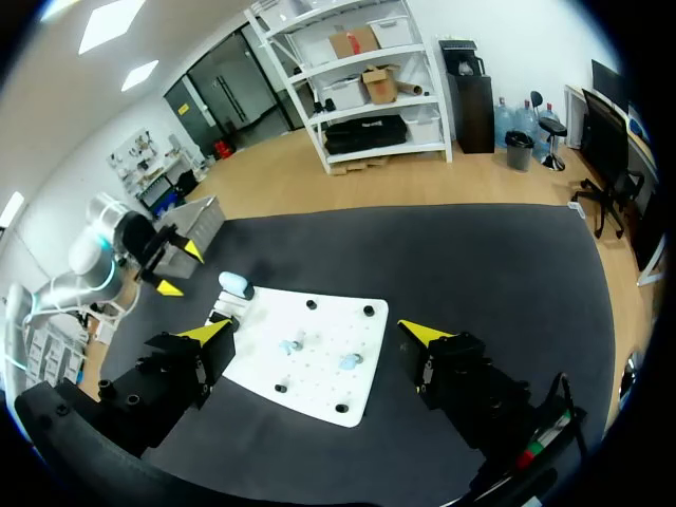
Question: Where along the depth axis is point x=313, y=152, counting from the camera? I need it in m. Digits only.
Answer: 2.54

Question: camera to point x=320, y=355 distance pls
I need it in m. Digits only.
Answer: 0.25

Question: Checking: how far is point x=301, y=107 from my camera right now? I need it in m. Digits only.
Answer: 1.59

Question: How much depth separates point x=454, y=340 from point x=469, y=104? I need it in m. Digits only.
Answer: 1.12

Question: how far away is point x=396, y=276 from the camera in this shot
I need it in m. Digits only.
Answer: 0.29

